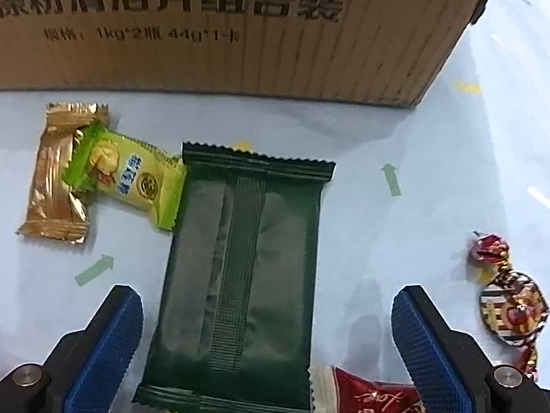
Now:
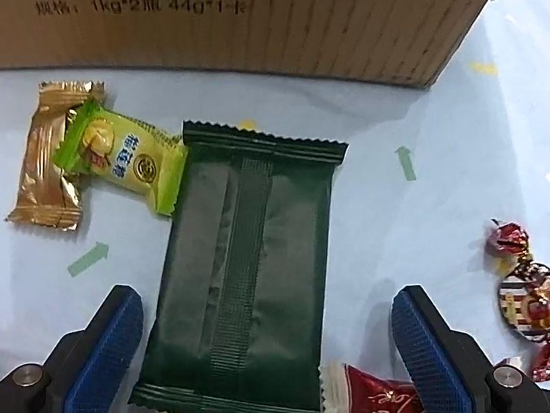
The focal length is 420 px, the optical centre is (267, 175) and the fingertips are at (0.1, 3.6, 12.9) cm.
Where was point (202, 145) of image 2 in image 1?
[200, 165]
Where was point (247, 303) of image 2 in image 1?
[242, 309]
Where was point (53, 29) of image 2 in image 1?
[60, 54]
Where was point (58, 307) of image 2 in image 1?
[64, 314]
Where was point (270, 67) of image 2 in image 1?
[264, 90]
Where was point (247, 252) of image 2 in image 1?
[241, 262]
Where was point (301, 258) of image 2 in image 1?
[292, 268]
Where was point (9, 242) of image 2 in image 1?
[18, 253]
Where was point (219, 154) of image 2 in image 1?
[217, 173]
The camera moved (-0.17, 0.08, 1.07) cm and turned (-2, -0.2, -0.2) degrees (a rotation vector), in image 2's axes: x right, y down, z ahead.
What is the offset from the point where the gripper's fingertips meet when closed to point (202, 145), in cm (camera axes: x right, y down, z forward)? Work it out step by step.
Same point in image 1: (200, 165)
Lens distortion: small
Without the rotation = (200, 165) rotated by (2, 0.2, 0.2) degrees = (201, 150)
Shift in y = 150 - 145 = 5 px, too small to triangulate
Depth ≈ 13.1 cm
Right of the camera = (x - centre x) × depth / focal length = (202 - 267) × 13.1 / 420 = -2.0 cm
Down from the camera = (y - centre y) × depth / focal length = (145 - 175) × 13.1 / 420 = -0.9 cm
From the fingertips = (right, down, depth) - fingertips = (-2.0, -0.9, 13.1) - (0.1, 3.6, 12.9) = (-2.1, -4.5, 0.2) cm
Would the fingertips close on that exact spot? no
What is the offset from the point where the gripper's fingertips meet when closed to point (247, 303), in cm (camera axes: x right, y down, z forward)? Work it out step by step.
Same point in image 1: (242, 309)
Lens distortion: too large to triangulate
Depth ≈ 11.4 cm
Right of the camera = (x - centre x) × depth / focal length = (247 - 267) × 11.4 / 420 = -0.5 cm
Down from the camera = (y - centre y) × depth / focal length = (303 - 175) × 11.4 / 420 = 3.5 cm
From the fingertips = (right, down, depth) - fingertips = (-0.5, 3.5, 11.4) - (0.1, 3.6, 12.9) = (-0.6, -0.1, -1.5) cm
Would the fingertips close on that exact spot? yes
